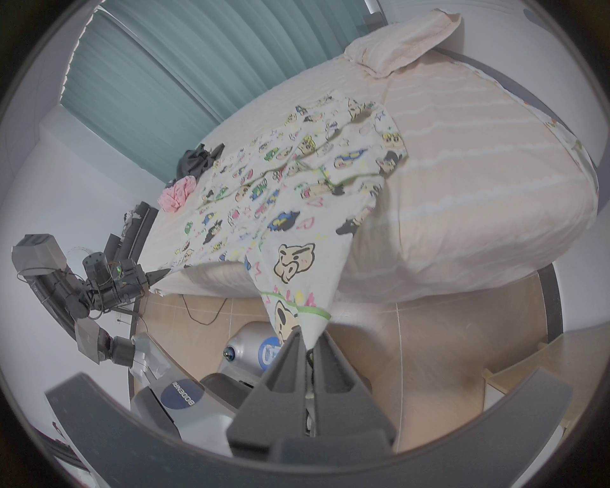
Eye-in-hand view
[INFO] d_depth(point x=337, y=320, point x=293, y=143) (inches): 8.1
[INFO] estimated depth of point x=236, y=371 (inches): 15.0
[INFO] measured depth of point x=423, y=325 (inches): 16.8
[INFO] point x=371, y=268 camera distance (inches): 8.6
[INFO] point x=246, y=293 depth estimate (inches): 15.9
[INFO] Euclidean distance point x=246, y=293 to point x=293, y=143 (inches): 15.5
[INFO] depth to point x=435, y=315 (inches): 16.5
